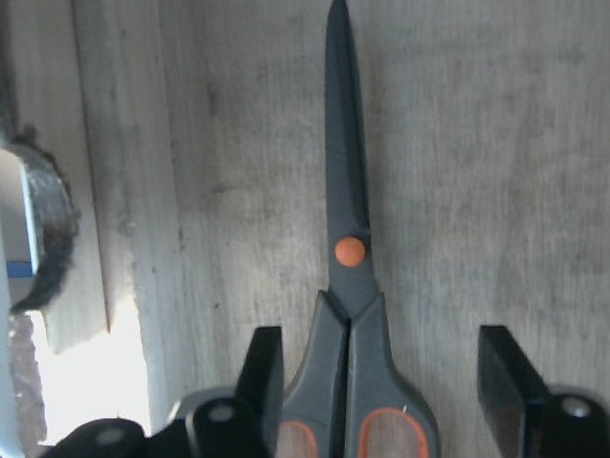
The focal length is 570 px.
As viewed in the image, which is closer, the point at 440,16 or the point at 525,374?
the point at 525,374

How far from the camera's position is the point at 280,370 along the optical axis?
0.455 feet

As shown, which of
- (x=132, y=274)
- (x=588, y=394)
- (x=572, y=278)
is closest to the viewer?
(x=588, y=394)

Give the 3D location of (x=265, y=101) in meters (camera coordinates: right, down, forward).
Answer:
(-0.013, -0.041, 0.186)

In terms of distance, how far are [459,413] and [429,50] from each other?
0.121 m

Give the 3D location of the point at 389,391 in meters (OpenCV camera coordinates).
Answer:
(0.028, 0.053, 0.187)

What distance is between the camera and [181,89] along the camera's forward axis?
0.187 metres

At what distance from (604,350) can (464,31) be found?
11.5 cm

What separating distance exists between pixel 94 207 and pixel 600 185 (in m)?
0.154

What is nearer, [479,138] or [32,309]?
[32,309]

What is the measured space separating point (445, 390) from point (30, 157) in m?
0.144

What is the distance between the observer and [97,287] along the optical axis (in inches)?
6.12

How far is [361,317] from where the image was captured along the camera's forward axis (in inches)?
7.27

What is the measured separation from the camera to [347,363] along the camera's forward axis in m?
0.188

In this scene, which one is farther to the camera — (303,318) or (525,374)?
(303,318)

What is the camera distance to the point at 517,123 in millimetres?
181

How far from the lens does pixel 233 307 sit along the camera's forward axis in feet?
0.640

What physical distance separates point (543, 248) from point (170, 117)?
12.9cm

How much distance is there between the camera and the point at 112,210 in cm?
16.0

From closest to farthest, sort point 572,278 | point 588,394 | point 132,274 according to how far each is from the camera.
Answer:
point 588,394 < point 132,274 < point 572,278

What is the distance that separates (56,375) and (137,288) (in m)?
0.033

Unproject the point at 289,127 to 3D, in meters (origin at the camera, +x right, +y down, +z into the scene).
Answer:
(-0.005, -0.033, 0.186)

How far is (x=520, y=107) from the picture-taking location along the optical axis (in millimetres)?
180
